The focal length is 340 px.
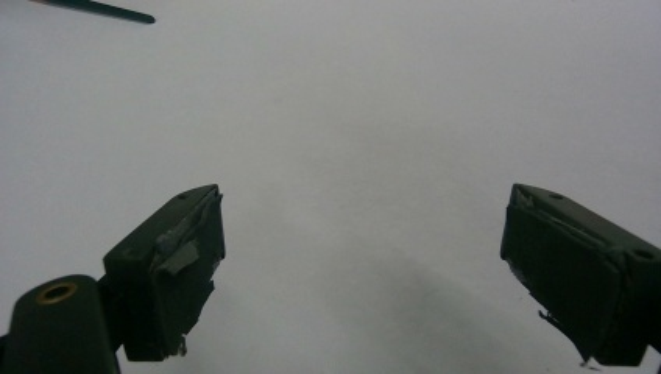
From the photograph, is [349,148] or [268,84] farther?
[268,84]

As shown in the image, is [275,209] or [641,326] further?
[275,209]

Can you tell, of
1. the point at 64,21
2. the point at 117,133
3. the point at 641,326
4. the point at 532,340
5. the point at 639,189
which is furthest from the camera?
the point at 64,21

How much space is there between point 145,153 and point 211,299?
90 millimetres

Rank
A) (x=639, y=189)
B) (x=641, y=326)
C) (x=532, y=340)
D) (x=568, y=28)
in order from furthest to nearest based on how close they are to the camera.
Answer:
(x=568, y=28), (x=639, y=189), (x=532, y=340), (x=641, y=326)

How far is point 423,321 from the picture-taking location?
0.123 m

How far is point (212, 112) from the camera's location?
18.7 centimetres

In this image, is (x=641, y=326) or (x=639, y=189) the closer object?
(x=641, y=326)

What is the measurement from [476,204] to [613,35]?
15.3 centimetres

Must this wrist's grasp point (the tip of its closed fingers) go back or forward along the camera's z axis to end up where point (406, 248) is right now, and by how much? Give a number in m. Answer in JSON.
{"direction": "forward", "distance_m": 0.025}

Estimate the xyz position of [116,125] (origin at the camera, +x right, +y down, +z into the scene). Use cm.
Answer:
(-11.9, -3.5, 18.8)

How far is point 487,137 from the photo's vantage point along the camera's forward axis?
164mm

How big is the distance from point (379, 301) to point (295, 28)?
0.597 ft

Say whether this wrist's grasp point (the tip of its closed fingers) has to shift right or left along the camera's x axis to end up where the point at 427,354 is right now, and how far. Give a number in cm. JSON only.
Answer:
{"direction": "right", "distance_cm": 2.5}

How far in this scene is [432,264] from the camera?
13.3 cm

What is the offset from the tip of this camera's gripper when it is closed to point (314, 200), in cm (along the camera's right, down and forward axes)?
(-1.6, -0.3, 4.0)

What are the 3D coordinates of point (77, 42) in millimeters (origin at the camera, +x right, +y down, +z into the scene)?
(-177, -102, 236)

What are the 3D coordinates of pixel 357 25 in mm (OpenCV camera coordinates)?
(19, -106, 220)

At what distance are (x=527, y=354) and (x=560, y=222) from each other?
0.065 metres

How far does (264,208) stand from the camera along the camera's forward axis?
0.152 metres

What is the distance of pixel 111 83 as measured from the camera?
0.684ft

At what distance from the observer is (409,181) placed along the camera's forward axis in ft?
0.506

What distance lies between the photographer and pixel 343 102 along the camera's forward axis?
184 millimetres

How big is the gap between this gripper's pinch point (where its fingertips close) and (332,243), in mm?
33

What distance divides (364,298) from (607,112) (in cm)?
15.4

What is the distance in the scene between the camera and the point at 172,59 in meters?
0.216

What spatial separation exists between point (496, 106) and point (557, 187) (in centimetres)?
5.2
